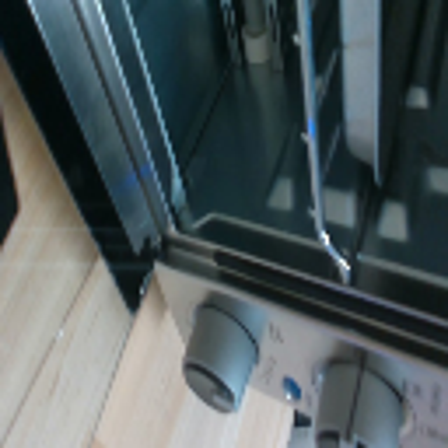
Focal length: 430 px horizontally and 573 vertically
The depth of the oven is 20.9 cm.
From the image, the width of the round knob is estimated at 2.7 cm.
